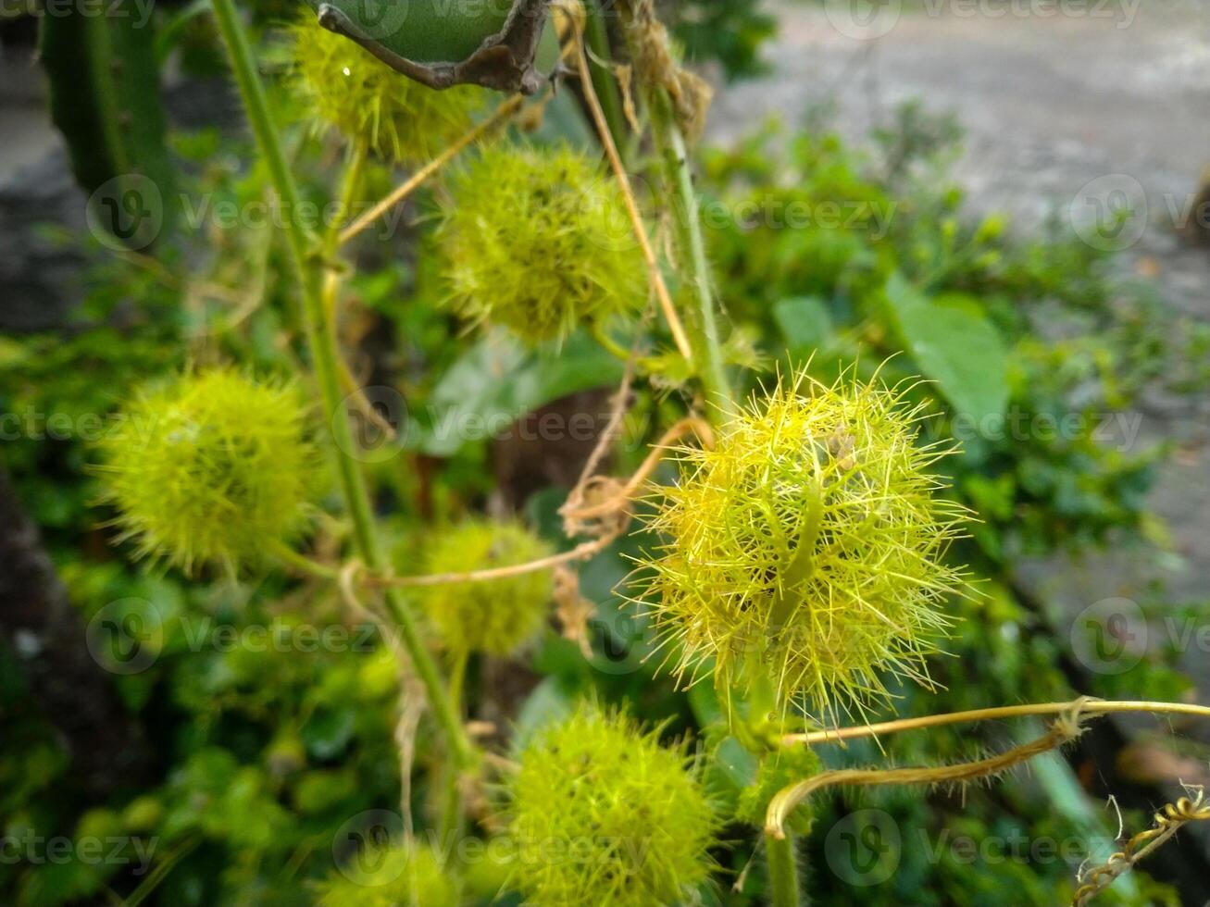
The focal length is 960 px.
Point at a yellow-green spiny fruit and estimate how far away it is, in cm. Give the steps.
Position in the image: (808, 548)
Opposite edges: (745, 686), (874, 386)
Apparent size = √((874 - 745)² + (686 - 386)²) = 327 px
Physical size ≈ 3.3 cm
Distance = focal length · physical size / apparent size = 960 · 3.3 / 327 = 9.7 cm
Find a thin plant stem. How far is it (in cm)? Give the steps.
Position in the image: (629, 200)
Opposite edges: (568, 16), (690, 359)
Apparent size = √((690 - 568)² + (359 - 16)²) = 364 px
Physical size ≈ 4.7 cm
Distance = focal length · physical size / apparent size = 960 · 4.7 / 364 = 12.4 cm
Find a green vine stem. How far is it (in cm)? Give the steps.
Position in the image: (692, 252)
Opposite edges: (658, 87), (724, 416)
Apparent size = √((724 - 658)² + (416 - 87)²) = 336 px
Physical size ≈ 4.1 cm
Distance = focal length · physical size / apparent size = 960 · 4.1 / 336 = 11.7 cm
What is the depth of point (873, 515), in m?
0.09
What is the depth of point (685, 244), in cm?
11.8
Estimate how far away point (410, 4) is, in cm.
10.2
